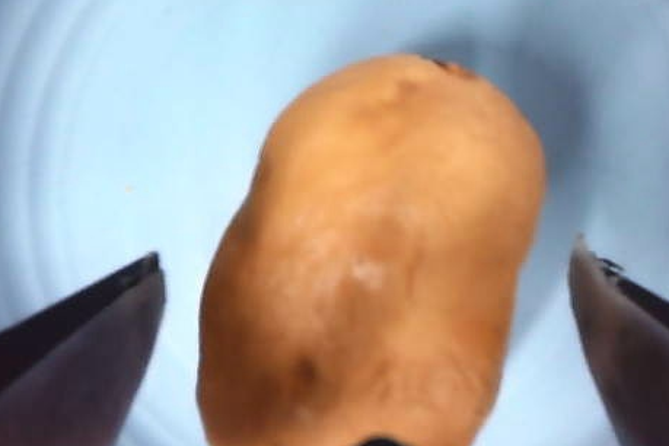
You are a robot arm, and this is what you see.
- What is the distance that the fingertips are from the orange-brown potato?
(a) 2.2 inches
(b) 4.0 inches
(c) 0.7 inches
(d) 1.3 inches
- (d) 1.3 inches
